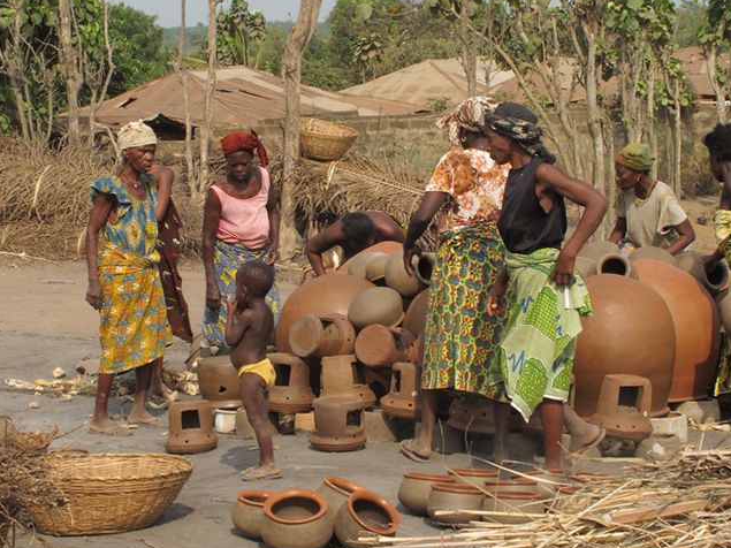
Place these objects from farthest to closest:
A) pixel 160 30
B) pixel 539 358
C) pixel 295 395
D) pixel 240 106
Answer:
1. pixel 160 30
2. pixel 240 106
3. pixel 295 395
4. pixel 539 358

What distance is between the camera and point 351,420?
628 centimetres

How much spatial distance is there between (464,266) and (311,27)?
5974 millimetres

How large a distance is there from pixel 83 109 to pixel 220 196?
1715 cm

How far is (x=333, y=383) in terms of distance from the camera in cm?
653

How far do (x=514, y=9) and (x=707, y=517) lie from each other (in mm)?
9958

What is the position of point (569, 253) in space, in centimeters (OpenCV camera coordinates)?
(90, -9, 534)

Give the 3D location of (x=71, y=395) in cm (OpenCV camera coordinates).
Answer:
(-184, 76, 760)

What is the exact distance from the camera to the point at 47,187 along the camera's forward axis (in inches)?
585

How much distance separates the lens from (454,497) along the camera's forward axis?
4.67 meters

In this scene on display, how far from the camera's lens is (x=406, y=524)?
4908 millimetres

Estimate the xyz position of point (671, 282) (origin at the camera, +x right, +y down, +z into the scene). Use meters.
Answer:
(1.72, 0.05, 6.80)

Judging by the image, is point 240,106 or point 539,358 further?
point 240,106

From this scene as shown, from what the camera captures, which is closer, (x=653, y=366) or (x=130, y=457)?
(x=130, y=457)

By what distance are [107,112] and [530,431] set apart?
18314 mm

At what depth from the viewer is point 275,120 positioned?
17.0 meters

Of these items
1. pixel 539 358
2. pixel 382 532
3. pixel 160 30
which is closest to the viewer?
pixel 382 532

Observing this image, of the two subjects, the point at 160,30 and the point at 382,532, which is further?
the point at 160,30

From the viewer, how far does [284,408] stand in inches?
258

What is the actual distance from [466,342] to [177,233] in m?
2.43

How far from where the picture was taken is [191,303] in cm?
1227

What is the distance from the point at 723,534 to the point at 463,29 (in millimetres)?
9723

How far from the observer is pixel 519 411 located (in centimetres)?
553
